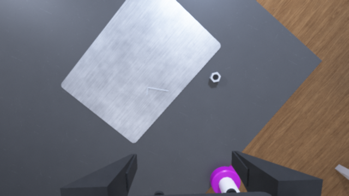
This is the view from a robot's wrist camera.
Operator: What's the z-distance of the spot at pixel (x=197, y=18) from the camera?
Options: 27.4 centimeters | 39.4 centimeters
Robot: 39.4 centimeters
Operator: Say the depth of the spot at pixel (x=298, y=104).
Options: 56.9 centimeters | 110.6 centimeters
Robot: 110.6 centimeters
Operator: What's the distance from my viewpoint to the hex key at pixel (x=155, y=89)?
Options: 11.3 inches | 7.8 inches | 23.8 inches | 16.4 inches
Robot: 16.4 inches
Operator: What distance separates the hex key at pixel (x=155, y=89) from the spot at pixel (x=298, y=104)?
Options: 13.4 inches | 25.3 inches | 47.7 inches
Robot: 47.7 inches
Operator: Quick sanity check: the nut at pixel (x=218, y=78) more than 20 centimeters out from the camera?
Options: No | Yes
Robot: Yes
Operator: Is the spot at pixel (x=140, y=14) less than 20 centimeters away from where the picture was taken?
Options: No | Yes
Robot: No
